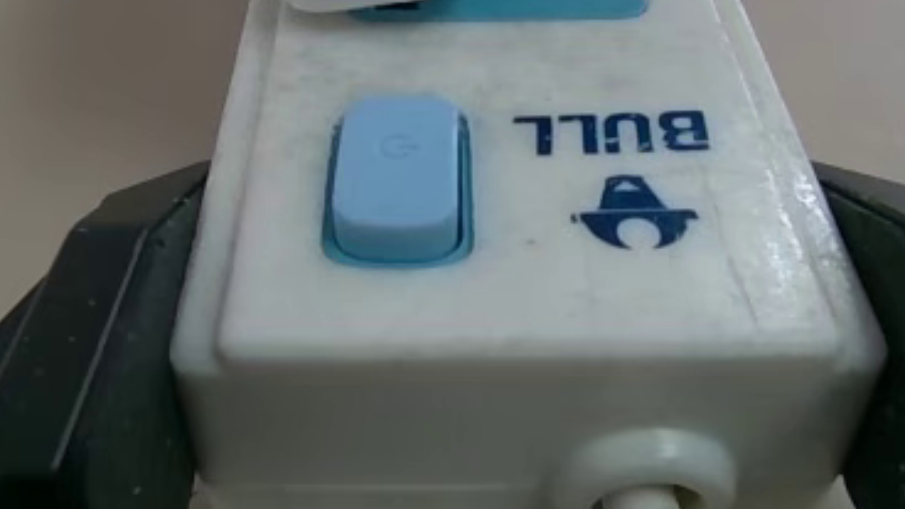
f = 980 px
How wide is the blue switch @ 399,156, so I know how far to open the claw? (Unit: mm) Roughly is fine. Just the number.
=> 12
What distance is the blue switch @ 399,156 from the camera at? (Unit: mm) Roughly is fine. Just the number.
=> 87
